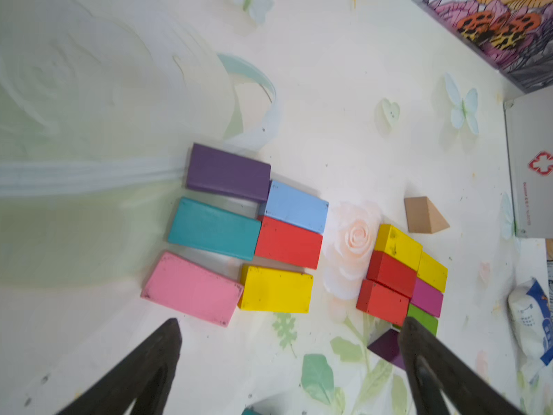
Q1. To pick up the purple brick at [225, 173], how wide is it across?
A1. The estimated width of the purple brick at [225, 173] is 3 centimetres.

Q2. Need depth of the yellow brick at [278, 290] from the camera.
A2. The depth at the yellow brick at [278, 290] is 18 centimetres.

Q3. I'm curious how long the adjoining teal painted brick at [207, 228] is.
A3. The overall length of the adjoining teal painted brick at [207, 228] works out to 6 centimetres.

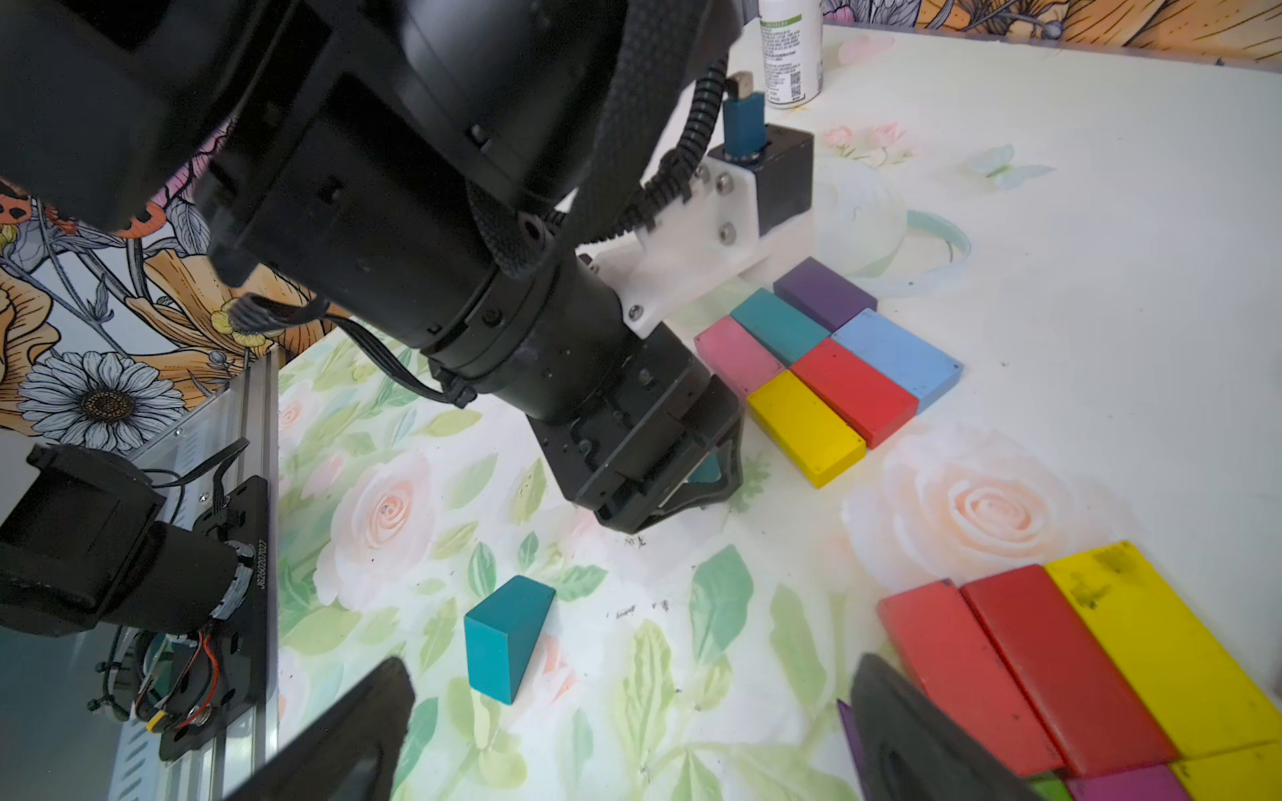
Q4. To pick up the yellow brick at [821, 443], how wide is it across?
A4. The estimated width of the yellow brick at [821, 443] is 3 centimetres.

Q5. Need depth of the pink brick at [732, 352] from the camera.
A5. The depth at the pink brick at [732, 352] is 28 centimetres.

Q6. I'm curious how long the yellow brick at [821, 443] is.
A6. The overall length of the yellow brick at [821, 443] works out to 6 centimetres.

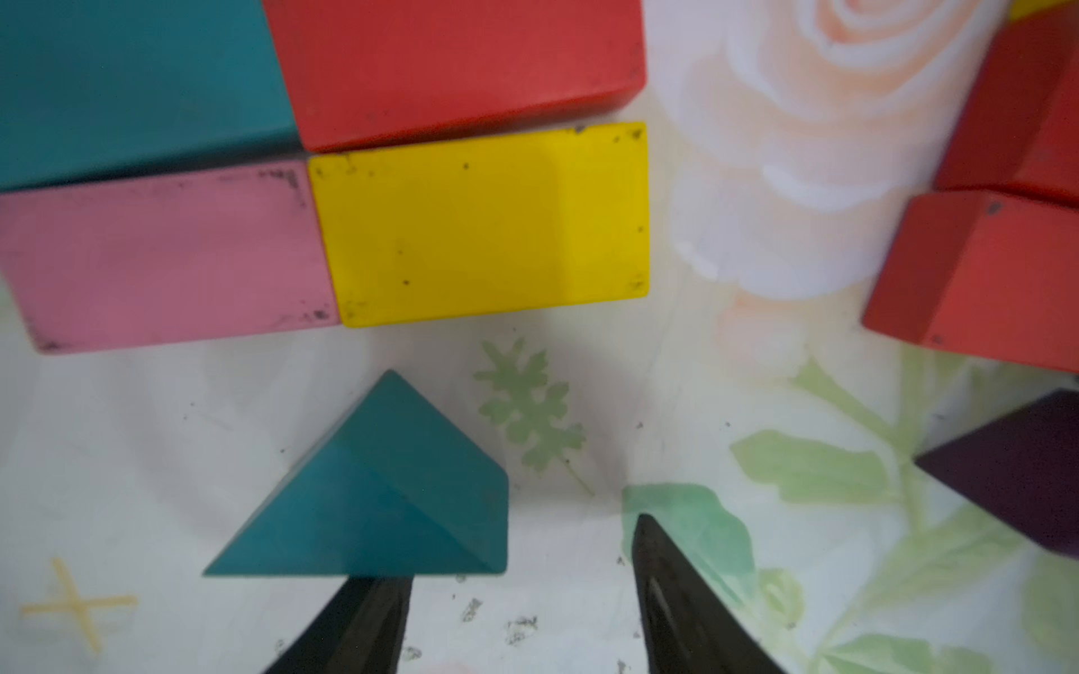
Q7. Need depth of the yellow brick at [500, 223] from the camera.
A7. The depth at the yellow brick at [500, 223] is 7 centimetres.

